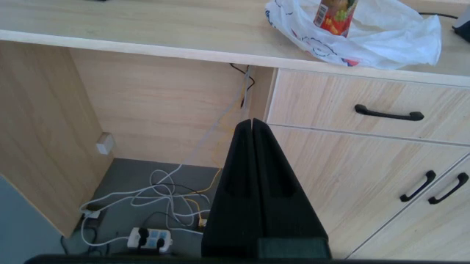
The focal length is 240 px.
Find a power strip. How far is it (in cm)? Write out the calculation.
Position in the image: (150, 236)
Edge pixels: (148, 248), (150, 229)
Size in the image = √((150 - 148)² + (248 - 229)²) = 19 px
Actual size ≈ 8.0 cm
Distance from the camera = focal length × actual size / size in the image = 240 × 8.0 / 19 = 101.1 cm
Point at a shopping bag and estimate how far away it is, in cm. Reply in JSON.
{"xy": [382, 40], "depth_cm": 35.1}
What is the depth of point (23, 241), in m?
1.034
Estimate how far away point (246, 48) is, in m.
0.420
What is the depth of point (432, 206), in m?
0.688
